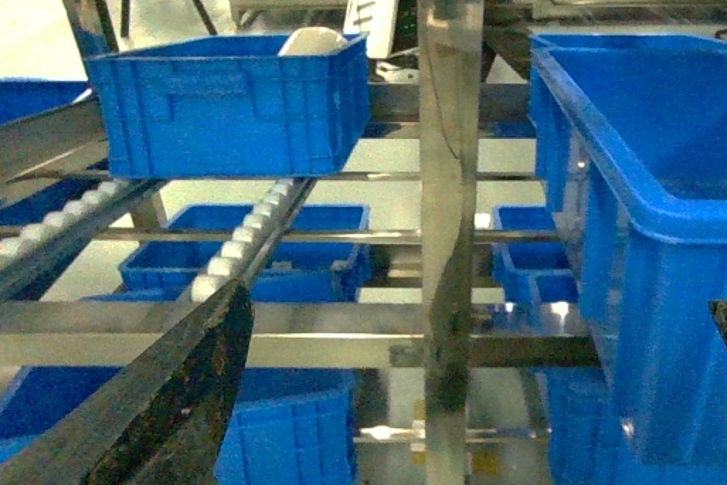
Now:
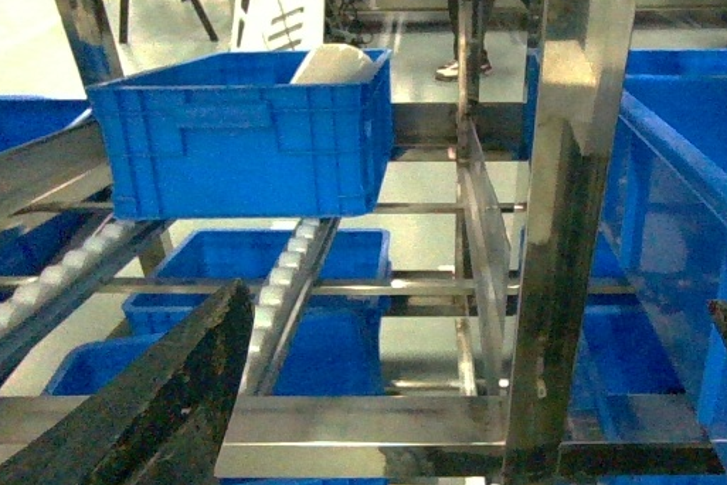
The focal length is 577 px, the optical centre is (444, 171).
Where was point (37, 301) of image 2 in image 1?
[41, 238]
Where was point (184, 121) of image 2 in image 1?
[171, 88]
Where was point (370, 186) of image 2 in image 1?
[339, 150]
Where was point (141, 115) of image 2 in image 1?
[132, 83]
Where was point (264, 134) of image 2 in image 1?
[242, 100]
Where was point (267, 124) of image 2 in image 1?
[244, 91]
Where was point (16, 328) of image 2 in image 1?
[24, 257]
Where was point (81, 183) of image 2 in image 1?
[82, 153]
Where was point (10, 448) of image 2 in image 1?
[21, 338]
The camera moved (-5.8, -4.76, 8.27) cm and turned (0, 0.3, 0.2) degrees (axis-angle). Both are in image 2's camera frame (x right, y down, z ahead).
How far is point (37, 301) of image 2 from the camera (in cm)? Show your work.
Match in image 1: (41, 238)
Lens distortion: small
Corrected for the turn = (41, 238) rotated by (0, -0.3, -0.2) degrees = (37, 240)
Parallax in y = 240 − 301 = -61 px
Pixels from centre = 240 − 171 = 69 px
Depth = (focal length × move down − pixels from centre × move ahead) ÷ parallax = (577 × (-4.76) − 69 × 8.27) ÷ (-61) = (-2746.52 − 570.63) ÷ (-61) = -3317.15 ÷ (-61) = 54.4 cm
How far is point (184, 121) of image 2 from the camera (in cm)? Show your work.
Match in image 1: (171, 88)
Lens distortion: small
Corrected for the turn = (171, 88) rotated by (0, -0.3, -0.2) degrees = (167, 89)
Parallax in y = 89 − 121 = -32 px
Pixels from centre = 89 − 171 = -82 px
Depth = (focal length × move down − pixels from centre × move ahead) ÷ parallax = (577 × (-4.76) − (-82) × 8.27) ÷ (-32) = (-2746.52 − (-678.14)) ÷ (-32) = -2068.38 ÷ (-32) = 64.6 cm
